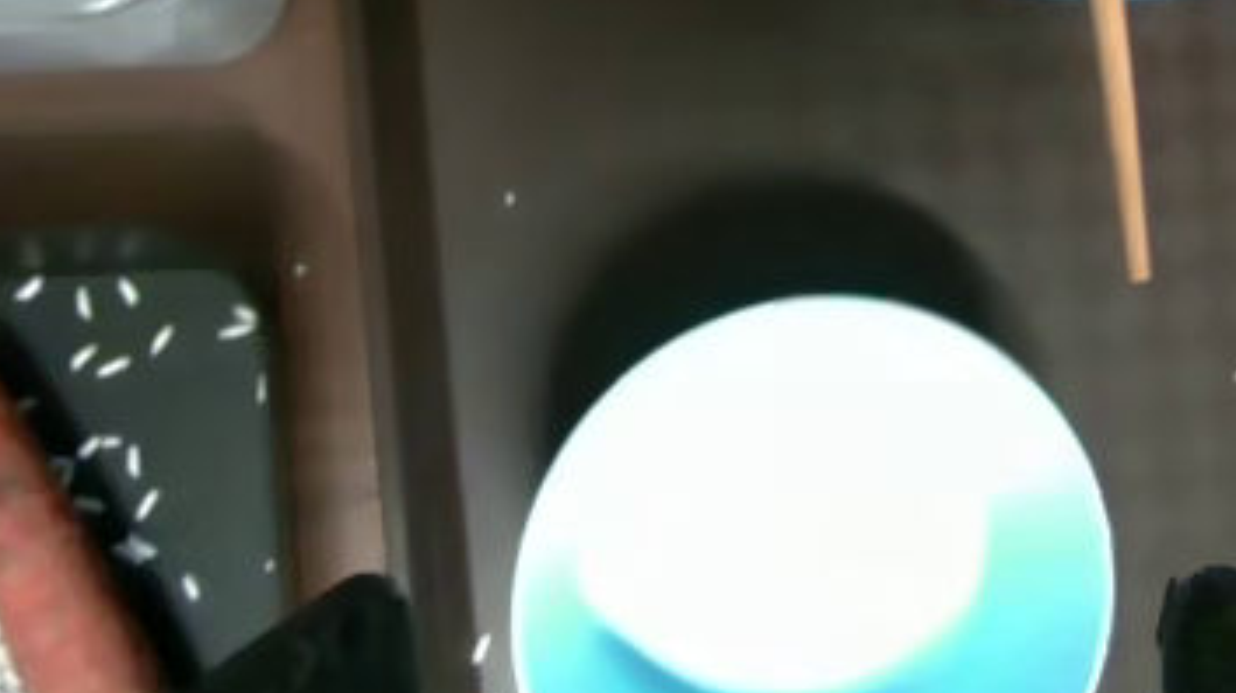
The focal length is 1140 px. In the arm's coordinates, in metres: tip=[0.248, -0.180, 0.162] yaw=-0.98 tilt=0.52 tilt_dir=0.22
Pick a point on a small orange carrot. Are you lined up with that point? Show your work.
Small orange carrot: at (43, 596)
Going straight down, the gripper lands at: (644, 421)
Offset right in the image ≈ -0.114 m
Offset up in the image ≈ -0.035 m
Image right, in the arm's axes = (cos(yaw), sin(yaw)) = (cos(-0.98), sin(-0.98)) = (0.557, -0.830)
Image up, in the arm's axes = (-sin(yaw), cos(yaw)) = (0.830, 0.557)
Move = offset right × image right + offset up × image up = -0.114 × (0.557, -0.830) + (-0.035) × (0.830, 0.557) = (-0.093, 0.075) m
Target = tip + move = (0.248, -0.180) + (-0.093, 0.075) = (0.155, -0.105) m
Length of the move = √((-0.093)² + 0.075²) = 0.119 m
Lined up (within 0.02 m)? 0.119 ≥ 0.02, so no
